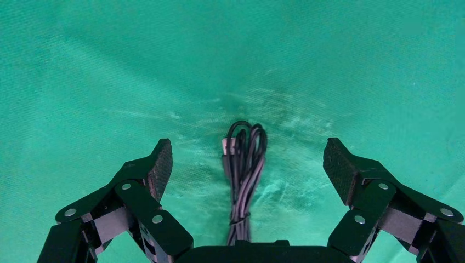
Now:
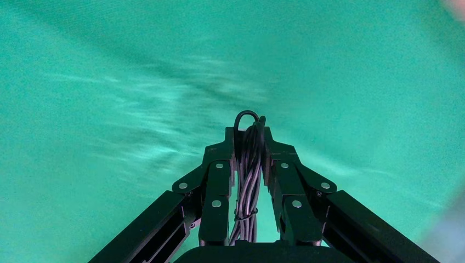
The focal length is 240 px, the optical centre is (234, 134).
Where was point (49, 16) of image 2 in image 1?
[116, 54]
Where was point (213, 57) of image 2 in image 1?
[279, 91]
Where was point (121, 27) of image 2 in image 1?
[186, 61]
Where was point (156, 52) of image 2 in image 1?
[220, 87]
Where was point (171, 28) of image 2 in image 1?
[238, 61]
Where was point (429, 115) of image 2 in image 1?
out of view
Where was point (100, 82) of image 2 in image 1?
[161, 119]
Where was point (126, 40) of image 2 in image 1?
[190, 75]
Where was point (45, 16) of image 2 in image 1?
[112, 53]
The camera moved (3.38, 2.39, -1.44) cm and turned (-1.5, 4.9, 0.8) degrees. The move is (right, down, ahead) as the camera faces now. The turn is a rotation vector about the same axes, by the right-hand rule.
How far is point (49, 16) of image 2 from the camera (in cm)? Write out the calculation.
Same point in image 1: (116, 54)
Lens distortion: small
Corrected for the turn = (116, 54) rotated by (1.5, -4.9, -0.8) degrees = (87, 45)
Shift in x = 87 - 49 = 38 px
Pixels from centre = 87 - 234 = -147 px
Depth = (focal length * move right - pixels from centre * move ahead) / shift = (240 * 3.38 - (-147) * (-1.44)) / 38 = (811.2 - 211.68) / 38 = 599.52 / 38 = 15.8 cm
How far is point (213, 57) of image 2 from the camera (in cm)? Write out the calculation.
Same point in image 1: (279, 91)
Lens distortion: small
Corrected for the turn = (279, 91) rotated by (1.5, -4.9, -0.8) degrees = (258, 85)
Shift in x = 258 - 213 = 45 px
Pixels from centre = 258 - 234 = 24 px
Depth = (focal length * move right - pixels from centre * move ahead) / shift = (240 * 3.38 - 24 * (-1.44)) / 45 = (811.2 - (-34.56)) / 45 = 845.76 / 45 = 18.8 cm
